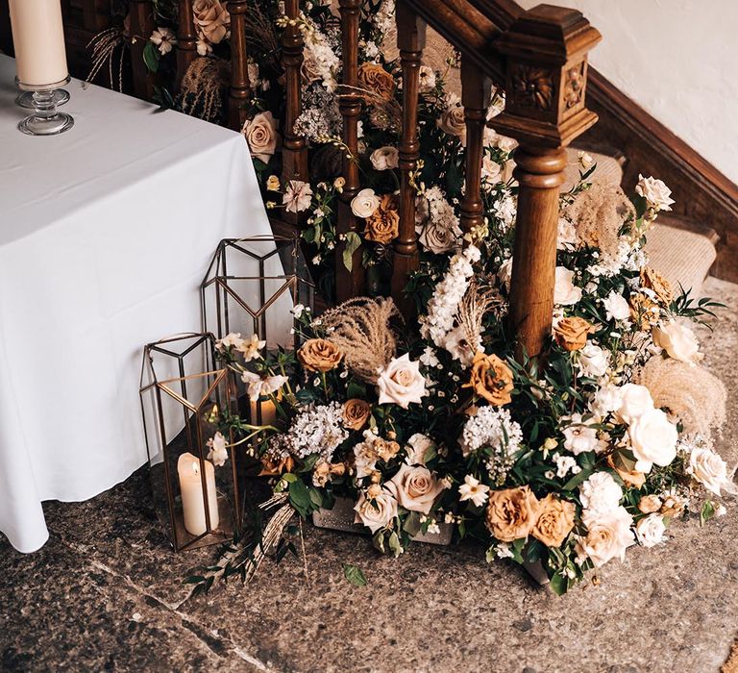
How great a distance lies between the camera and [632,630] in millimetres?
1891

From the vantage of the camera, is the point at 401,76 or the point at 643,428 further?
the point at 401,76

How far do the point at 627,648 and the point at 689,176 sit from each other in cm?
160

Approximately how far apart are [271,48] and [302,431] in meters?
0.85

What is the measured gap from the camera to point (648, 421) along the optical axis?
6.01ft

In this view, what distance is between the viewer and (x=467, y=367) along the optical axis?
1904 mm

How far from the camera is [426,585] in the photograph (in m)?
1.97

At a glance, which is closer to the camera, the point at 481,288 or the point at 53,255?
the point at 53,255

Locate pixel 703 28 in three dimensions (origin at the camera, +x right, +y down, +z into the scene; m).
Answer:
(0.94, -0.87, 2.77)

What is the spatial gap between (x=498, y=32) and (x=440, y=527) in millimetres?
985

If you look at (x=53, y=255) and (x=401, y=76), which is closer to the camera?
(x=53, y=255)

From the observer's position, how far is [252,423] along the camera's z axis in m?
2.10

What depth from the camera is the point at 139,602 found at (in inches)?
75.2

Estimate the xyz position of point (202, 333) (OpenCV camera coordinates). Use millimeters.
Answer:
(-334, -7, 1965)

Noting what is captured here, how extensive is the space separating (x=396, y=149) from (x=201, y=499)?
0.83 metres

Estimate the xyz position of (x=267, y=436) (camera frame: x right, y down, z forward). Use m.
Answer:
(-0.22, 0.21, 2.08)

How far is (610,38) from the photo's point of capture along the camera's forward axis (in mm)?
2926

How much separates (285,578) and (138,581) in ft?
0.96

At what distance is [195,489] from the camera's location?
196 centimetres

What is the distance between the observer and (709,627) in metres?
1.90

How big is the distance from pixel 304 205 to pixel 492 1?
106cm
